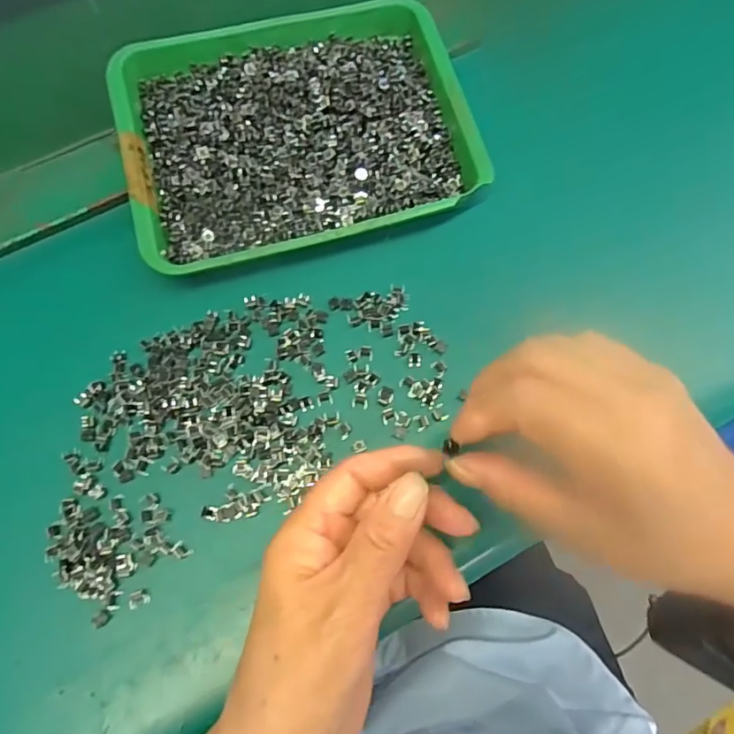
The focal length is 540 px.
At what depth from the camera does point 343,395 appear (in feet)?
1.00

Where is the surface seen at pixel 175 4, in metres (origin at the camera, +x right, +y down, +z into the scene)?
(-0.151, -0.285, 0.425)

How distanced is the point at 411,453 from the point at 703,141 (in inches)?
18.91

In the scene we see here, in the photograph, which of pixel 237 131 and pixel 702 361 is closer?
pixel 237 131

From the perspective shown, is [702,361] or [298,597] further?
[702,361]

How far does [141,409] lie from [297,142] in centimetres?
18.8

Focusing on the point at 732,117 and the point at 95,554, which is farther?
the point at 732,117

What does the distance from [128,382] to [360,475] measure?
155mm

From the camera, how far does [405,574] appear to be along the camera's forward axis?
25.8cm

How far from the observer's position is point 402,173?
34.0cm

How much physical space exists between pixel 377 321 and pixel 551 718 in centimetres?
28.6

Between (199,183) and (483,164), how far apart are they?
17.4cm

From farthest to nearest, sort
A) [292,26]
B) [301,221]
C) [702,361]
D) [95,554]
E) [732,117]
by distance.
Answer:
[702,361] → [732,117] → [292,26] → [301,221] → [95,554]

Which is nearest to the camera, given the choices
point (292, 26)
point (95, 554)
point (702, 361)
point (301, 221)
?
point (95, 554)

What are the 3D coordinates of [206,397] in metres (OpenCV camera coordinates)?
(-0.089, 0.017, 0.302)

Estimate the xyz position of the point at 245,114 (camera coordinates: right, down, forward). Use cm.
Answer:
(-7.7, -16.0, 34.2)

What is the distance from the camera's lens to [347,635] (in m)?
0.20

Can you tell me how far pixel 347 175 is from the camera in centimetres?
33.4

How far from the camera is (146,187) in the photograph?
0.33 m

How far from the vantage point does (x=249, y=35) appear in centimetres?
37.4

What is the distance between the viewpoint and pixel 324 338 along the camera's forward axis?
0.32 meters

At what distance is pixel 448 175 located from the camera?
1.138ft

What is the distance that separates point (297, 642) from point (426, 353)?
0.559 feet
